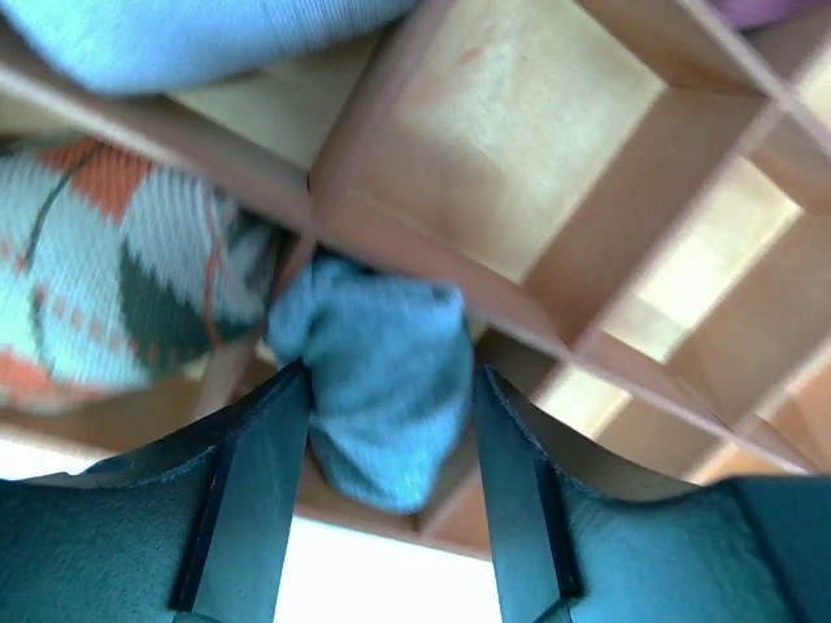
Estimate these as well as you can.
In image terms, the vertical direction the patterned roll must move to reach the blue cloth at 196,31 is up.
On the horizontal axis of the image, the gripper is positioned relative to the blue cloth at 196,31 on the right.
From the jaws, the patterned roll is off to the left as seen in the photo.
